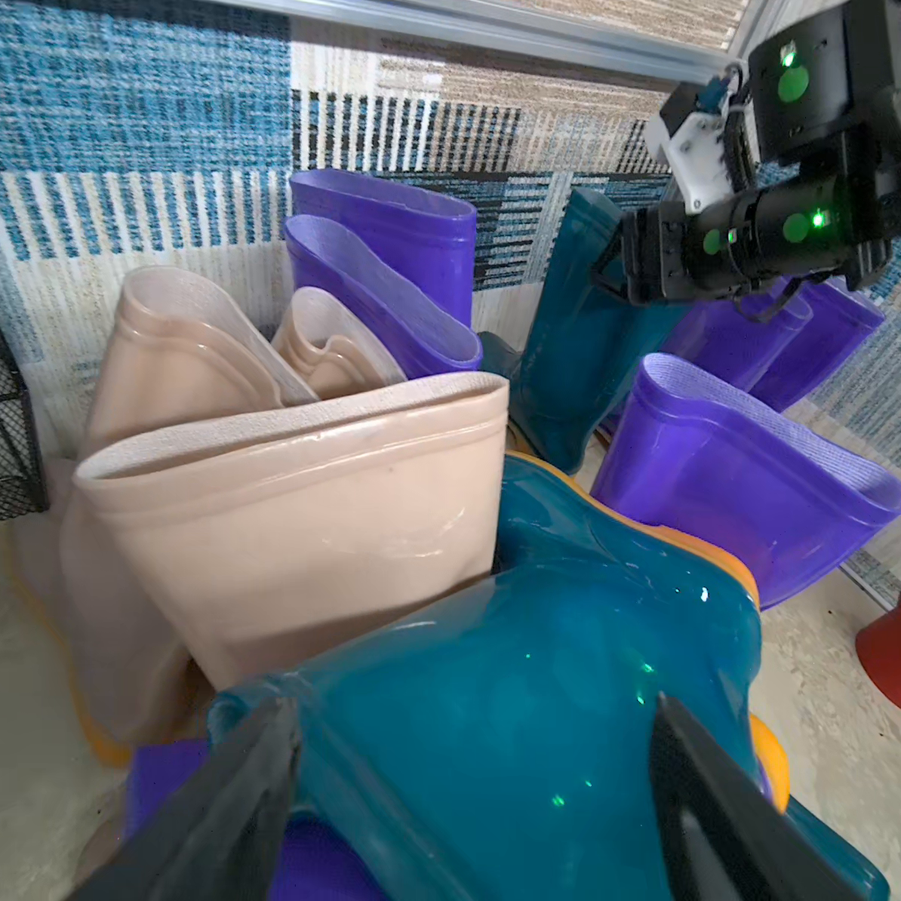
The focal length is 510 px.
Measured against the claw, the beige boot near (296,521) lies left.
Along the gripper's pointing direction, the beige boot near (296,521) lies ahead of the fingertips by 0.10 m.
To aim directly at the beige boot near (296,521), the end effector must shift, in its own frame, down.
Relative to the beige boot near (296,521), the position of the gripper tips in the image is lower.
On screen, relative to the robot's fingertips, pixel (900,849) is lower.
